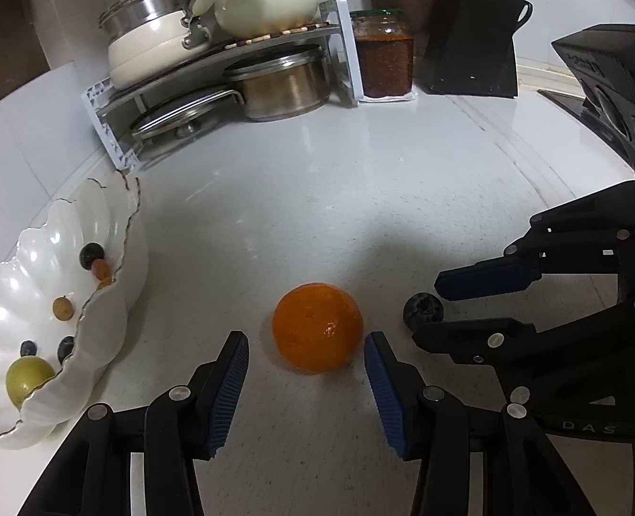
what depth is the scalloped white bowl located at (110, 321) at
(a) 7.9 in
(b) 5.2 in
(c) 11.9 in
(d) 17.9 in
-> (b)
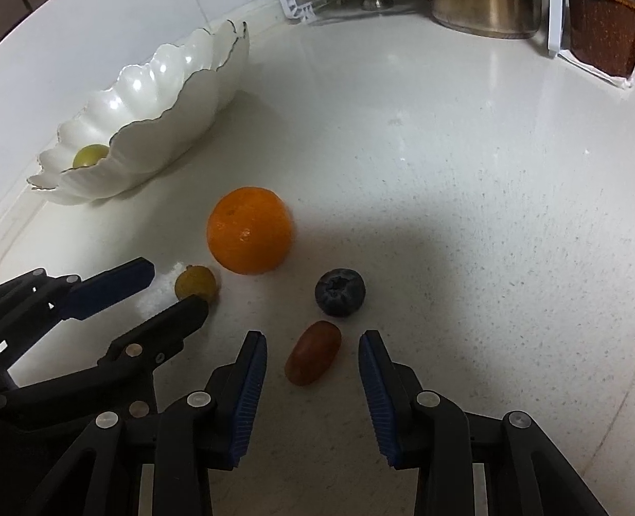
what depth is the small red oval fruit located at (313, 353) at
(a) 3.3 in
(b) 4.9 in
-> (b)
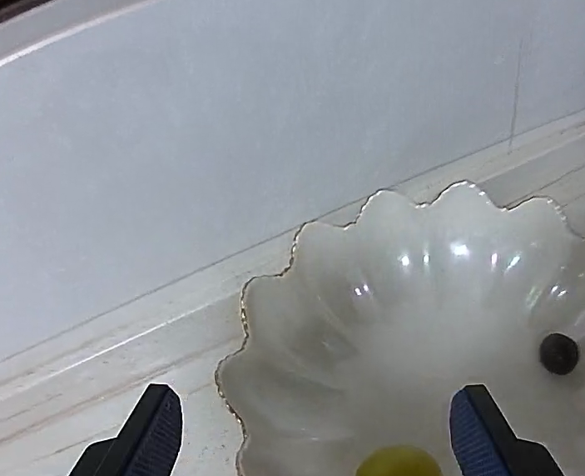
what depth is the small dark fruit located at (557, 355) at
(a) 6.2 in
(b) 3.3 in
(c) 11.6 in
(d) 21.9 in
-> (c)
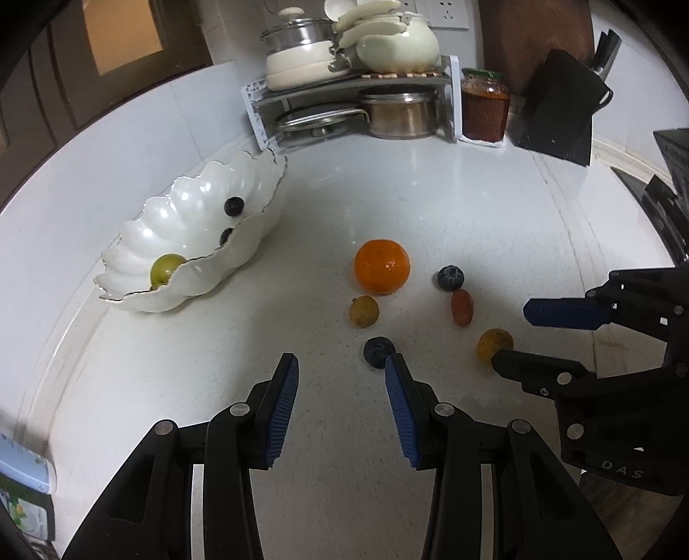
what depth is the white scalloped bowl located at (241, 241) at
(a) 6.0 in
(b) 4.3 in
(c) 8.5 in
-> (c)
